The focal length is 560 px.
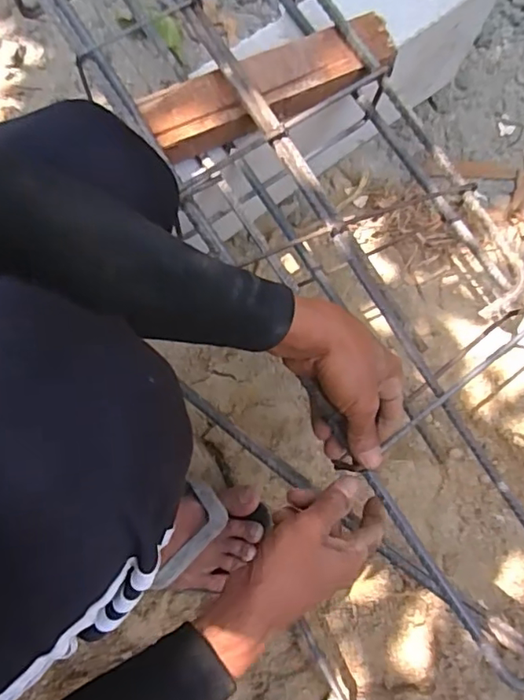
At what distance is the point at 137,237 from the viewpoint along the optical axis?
0.329 m

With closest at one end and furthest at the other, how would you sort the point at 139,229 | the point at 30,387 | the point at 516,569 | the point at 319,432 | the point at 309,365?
1. the point at 30,387
2. the point at 139,229
3. the point at 309,365
4. the point at 319,432
5. the point at 516,569

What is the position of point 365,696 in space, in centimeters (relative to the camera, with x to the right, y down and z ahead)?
(10.6, 35.2, 54.4)

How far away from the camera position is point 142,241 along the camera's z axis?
33.0cm

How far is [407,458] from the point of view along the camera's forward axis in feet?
2.208

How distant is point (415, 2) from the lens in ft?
1.936

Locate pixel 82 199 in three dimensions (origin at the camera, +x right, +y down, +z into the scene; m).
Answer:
(-0.095, -0.080, 0.310)

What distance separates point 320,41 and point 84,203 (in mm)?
343

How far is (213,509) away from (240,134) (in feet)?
1.273

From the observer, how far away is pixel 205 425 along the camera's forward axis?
26.67 inches

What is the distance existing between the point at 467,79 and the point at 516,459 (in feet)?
1.742

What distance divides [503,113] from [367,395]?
0.568 metres

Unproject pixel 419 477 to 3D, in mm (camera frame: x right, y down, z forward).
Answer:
(194, 156, 662)

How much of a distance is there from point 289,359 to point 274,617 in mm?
183

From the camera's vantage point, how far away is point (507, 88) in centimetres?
76.9

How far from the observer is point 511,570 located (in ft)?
1.936

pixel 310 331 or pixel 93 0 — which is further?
pixel 93 0

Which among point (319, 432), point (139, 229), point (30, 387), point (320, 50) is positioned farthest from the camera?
point (320, 50)

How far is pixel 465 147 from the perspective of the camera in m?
0.768

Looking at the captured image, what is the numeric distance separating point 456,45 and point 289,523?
0.599 meters

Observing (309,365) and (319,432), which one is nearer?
(309,365)

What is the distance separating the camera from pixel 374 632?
0.585m

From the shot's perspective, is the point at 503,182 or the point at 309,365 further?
the point at 503,182
